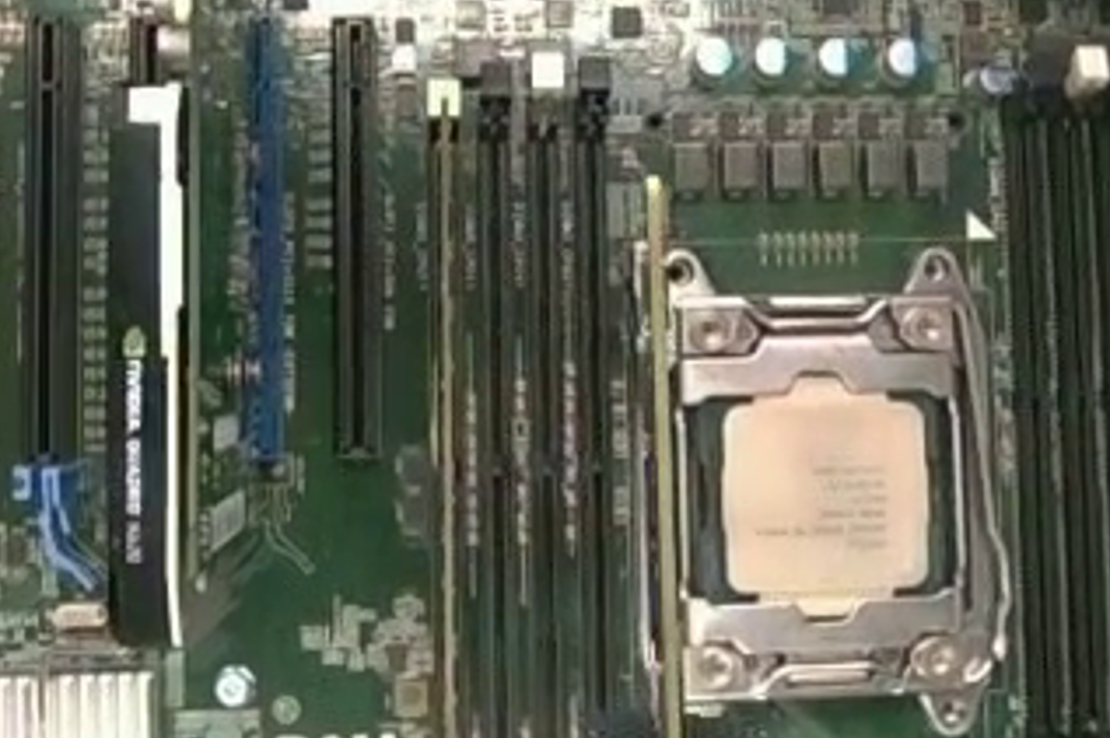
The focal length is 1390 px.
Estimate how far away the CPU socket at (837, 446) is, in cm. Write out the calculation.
Actual span ≈ 8.3 cm
Endpoints: (832, 299), (848, 698)
Apparent span = √((848 - 832)² + (698 - 299)²) = 399 px
Distance = focal length × actual span / apparent span = 1390 × 8.3 / 399 = 28.9 cm
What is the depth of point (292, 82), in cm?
29.2
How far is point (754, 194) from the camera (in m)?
0.298
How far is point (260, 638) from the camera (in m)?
0.282
